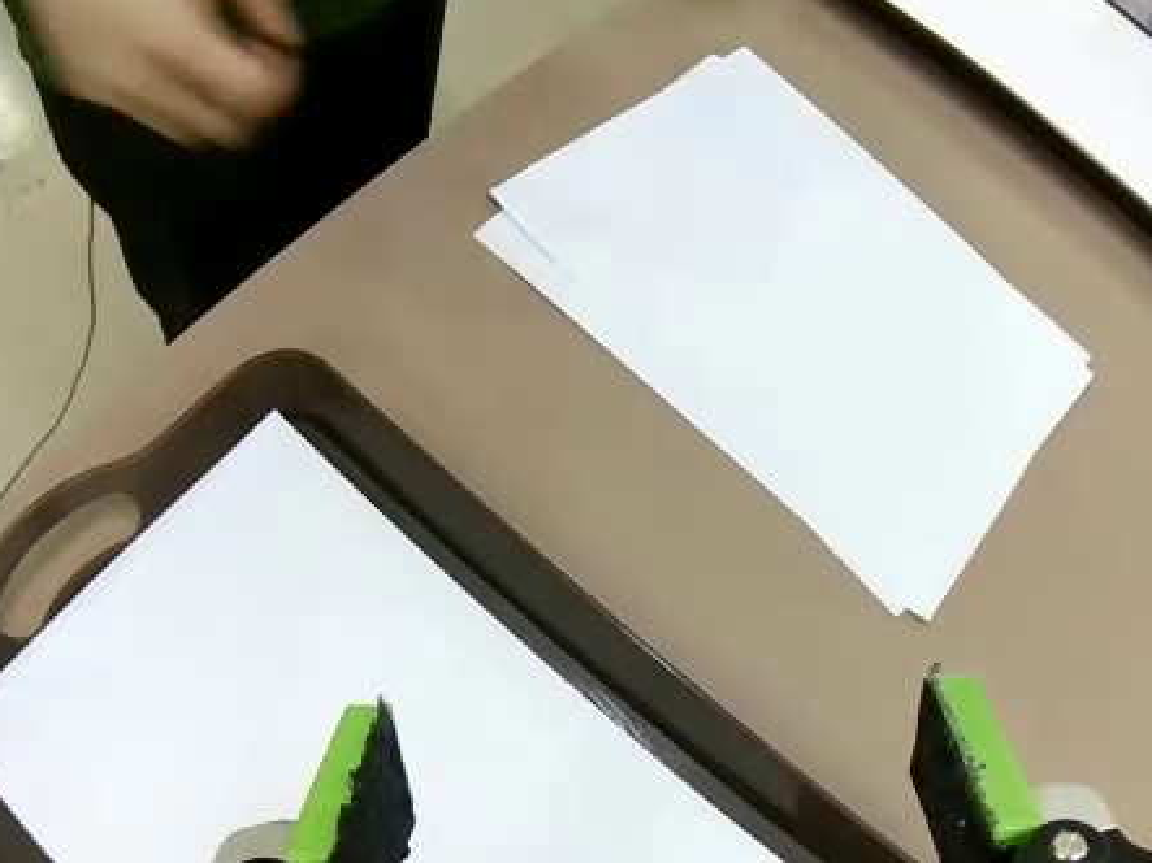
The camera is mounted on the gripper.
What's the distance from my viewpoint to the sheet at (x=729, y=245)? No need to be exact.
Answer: 0.50 m.
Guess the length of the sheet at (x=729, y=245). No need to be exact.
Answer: 0.30 m.
